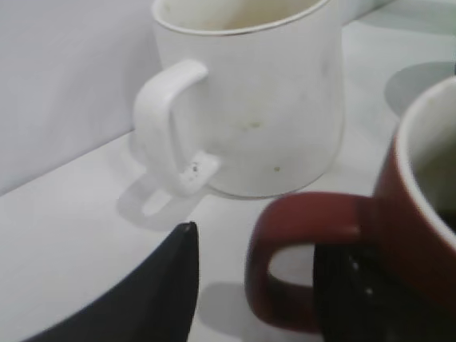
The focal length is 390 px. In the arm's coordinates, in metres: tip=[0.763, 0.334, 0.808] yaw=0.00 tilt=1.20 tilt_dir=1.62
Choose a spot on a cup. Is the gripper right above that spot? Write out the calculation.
Cup: at (240, 117)
Going straight down, the gripper lands at: (266, 316)
Gap right in the image ≈ -0.005 m
Gap up in the image ≈ 0.059 m
Image right, in the arm's axes = (cos(yaw), sin(yaw)) = (cos(0.00), sin(0.00)) = (1.000, 0.000)
Image up, in the arm's axes = (-sin(yaw), cos(yaw)) = (0.000, 1.000)
Move = gap right · image right + gap up · image up = -0.005 · (1.000, 0.000) + 0.059 · (0.000, 1.000) = (-0.005, 0.059) m
Goal = tip + move = (0.763, 0.334) + (-0.005, 0.059) = (0.758, 0.393) m
Distance to move = √((-0.005)² + 0.059²) = 0.059 m
Lined up (within 0.02 m)? 0.059 ≥ 0.02, so no
